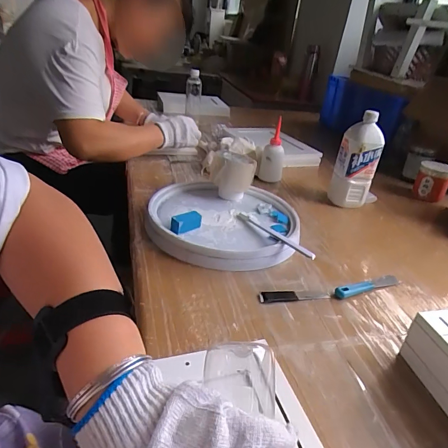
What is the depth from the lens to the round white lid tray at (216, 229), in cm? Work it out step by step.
Edge pixels: (145, 219), (300, 233)
True size across the view ≈ 31.0 cm
Apparent size = √((300 − 145)² + (233 − 219)²) = 156 px
Focal length ≈ 360 px
Depth = focal length × true size ÷ apparent size = 360 × 31.0 ÷ 156 = 71.5 cm
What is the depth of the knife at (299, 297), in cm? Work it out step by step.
Edge pixels: (257, 297), (331, 295)
True size across the view ≈ 11.5 cm
Apparent size = √((331 − 257)² + (297 − 295)²) = 74 px
Depth = focal length × true size ÷ apparent size = 360 × 11.5 ÷ 74 = 55.9 cm
